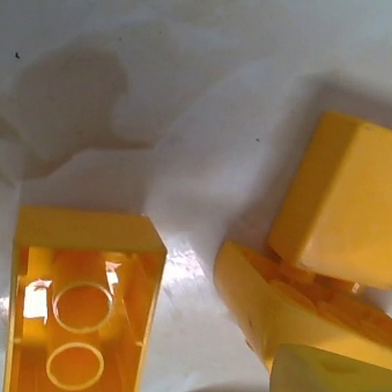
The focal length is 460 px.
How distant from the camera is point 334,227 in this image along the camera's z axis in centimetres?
11.6

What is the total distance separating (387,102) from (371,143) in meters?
0.02

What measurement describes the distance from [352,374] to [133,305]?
0.05m

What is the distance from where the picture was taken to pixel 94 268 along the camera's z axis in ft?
0.31

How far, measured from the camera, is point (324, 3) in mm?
112

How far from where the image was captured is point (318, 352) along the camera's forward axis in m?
0.09

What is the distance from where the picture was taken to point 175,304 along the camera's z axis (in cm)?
12.9

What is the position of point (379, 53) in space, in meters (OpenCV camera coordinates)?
(0.045, -0.035, 0.121)

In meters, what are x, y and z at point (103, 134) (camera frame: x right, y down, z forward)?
(-0.022, -0.015, 0.107)

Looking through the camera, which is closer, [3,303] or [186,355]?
[3,303]

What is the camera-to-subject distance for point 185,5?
0.336 ft

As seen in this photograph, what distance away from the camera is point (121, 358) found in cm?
10.9

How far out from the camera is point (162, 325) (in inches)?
5.14

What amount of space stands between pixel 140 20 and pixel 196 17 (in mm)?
13

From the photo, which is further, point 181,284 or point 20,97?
point 181,284

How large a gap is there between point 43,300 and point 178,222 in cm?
4.0

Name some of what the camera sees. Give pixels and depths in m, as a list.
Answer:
- inverted yellow brick [82,322]: 0.098 m
